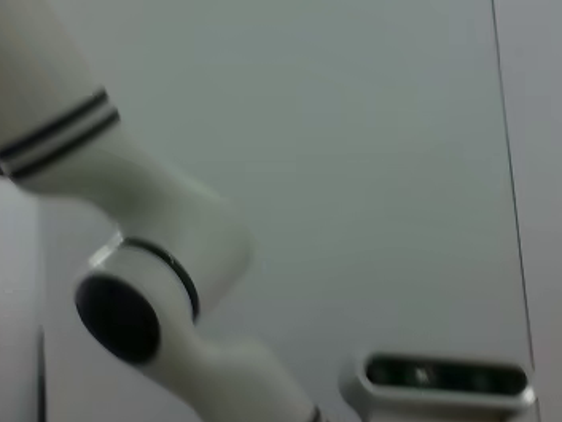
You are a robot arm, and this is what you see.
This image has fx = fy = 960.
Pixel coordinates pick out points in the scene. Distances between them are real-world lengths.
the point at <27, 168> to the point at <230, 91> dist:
0.316 metres
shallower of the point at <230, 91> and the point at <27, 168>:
the point at <27, 168>
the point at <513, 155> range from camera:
0.785 metres
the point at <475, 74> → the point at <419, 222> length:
0.134 metres
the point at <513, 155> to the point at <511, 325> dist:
0.138 metres
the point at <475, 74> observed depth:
0.796 metres
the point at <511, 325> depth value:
0.768 metres
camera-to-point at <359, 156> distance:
0.789 metres
